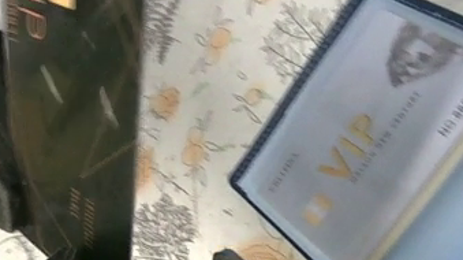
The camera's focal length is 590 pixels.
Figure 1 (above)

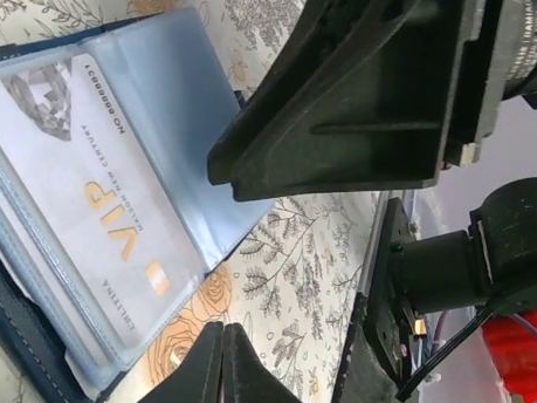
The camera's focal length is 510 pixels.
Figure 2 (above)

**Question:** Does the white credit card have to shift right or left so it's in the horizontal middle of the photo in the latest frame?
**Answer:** Right.

